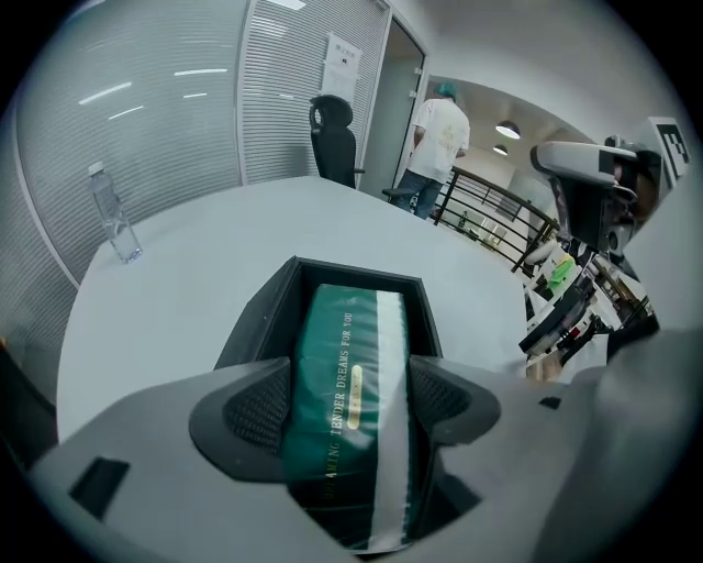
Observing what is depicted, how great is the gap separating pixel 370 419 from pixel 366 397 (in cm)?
1.1

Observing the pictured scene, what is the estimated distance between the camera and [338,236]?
1.184ft

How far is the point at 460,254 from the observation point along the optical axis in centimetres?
40.0

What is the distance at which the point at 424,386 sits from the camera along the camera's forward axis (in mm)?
71

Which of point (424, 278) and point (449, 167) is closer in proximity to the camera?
point (424, 278)

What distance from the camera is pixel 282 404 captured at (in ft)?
0.233

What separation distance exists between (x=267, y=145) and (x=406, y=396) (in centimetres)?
118.0

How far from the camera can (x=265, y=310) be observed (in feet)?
0.352

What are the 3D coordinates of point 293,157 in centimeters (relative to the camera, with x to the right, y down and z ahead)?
(-36.0, -80.3, 91.3)

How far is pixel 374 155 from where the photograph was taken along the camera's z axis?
1.659 meters

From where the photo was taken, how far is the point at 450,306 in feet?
0.855

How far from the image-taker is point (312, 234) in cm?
35.3

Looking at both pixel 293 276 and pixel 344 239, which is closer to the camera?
pixel 293 276

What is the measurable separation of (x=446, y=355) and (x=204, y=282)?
377 mm

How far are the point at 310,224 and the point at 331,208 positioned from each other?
129mm

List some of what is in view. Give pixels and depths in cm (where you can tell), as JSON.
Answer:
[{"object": "green tissue pack", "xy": [349, 340], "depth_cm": 9.6}, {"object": "clear water bottle", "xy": [113, 216]}]

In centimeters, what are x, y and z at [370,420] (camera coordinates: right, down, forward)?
(1.1, 6.8, 6.6)
